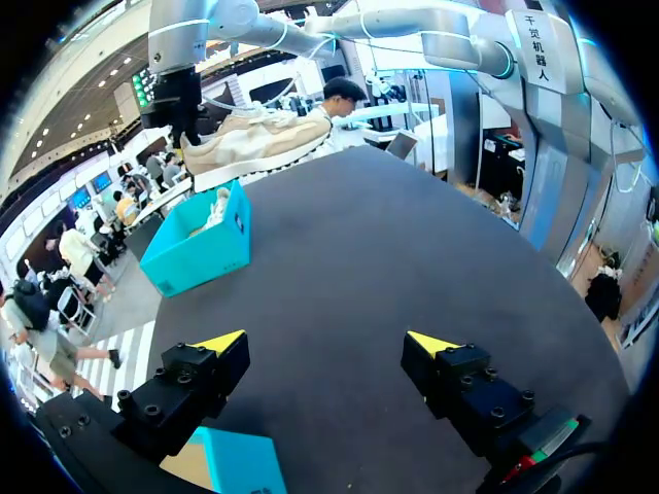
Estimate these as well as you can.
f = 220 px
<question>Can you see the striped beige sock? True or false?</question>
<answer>False.</answer>
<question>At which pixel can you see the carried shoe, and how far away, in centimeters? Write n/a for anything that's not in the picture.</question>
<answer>(256,140), 31.6 cm</answer>
